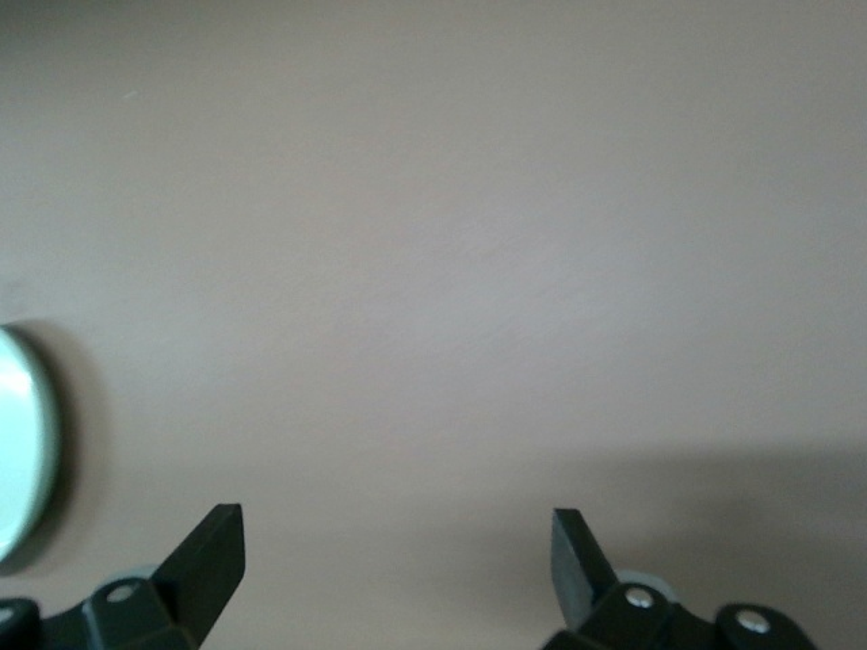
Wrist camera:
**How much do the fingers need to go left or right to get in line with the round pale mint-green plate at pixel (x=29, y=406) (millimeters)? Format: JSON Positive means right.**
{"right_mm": -290}

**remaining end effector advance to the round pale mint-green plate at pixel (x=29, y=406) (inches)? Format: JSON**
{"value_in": 9}

